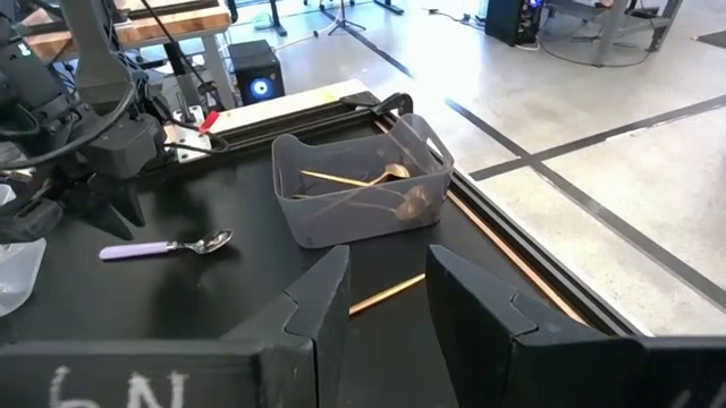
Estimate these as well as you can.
If the gold spoon at (x=397, y=170) were shoved straight away from the lilac-handled spoon at (x=218, y=238), which way would it slide in the camera's view, right or left?
A) right B) left
A) right

A crop window starts centred on the image; to bring it closer to the handle at (x=121, y=251), should it slide left or right?
A) left B) right
A) left

An arrow in the image starts at the handle at (x=121, y=251) and ends at the gold spoon at (x=397, y=170). Ignoring vertical movement, which way does it point, right or left?
A) left B) right
B) right

